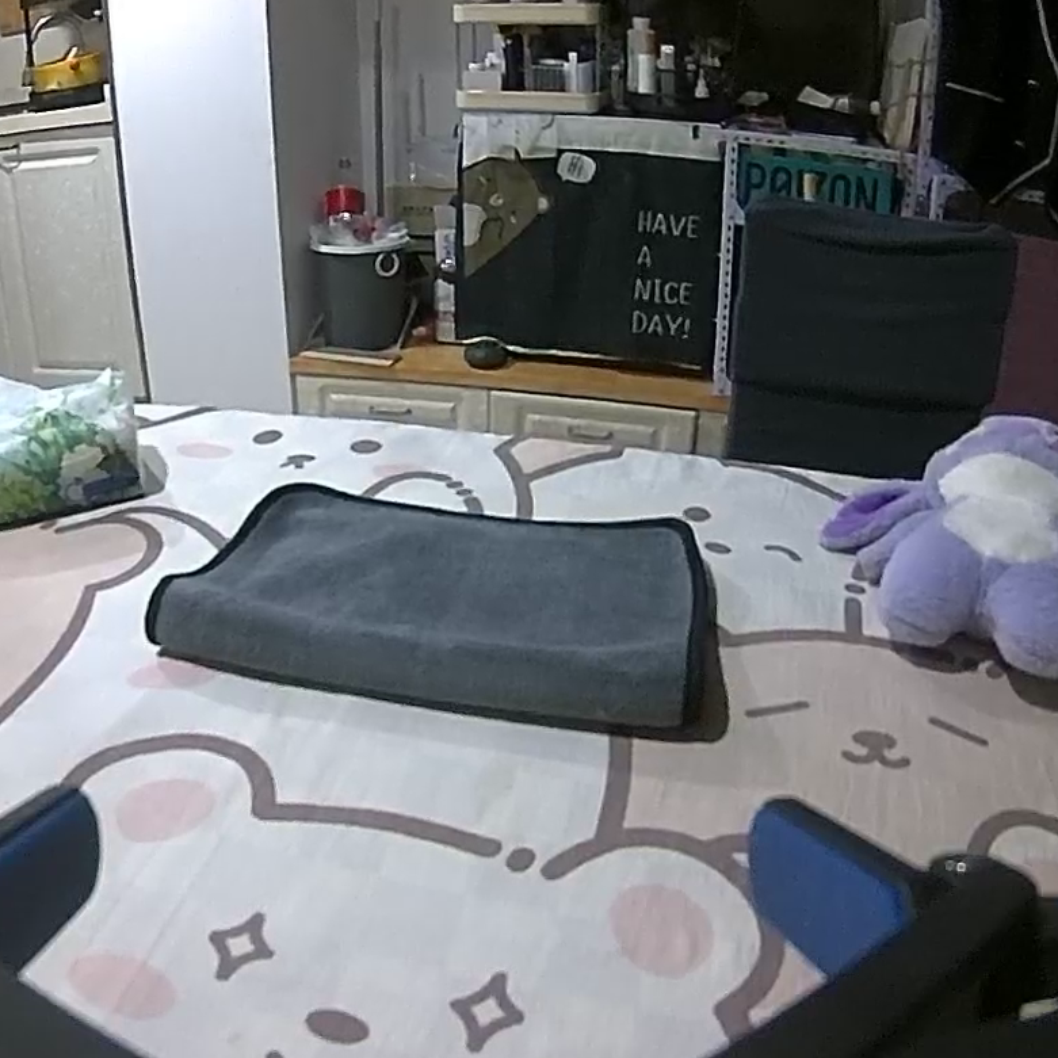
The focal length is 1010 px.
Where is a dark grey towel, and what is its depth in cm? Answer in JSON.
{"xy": [534, 619], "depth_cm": 55.9}
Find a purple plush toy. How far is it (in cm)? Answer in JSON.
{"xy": [1008, 539], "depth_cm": 51.6}
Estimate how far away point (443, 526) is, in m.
0.665
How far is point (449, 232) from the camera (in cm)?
245.1
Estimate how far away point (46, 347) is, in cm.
273.0
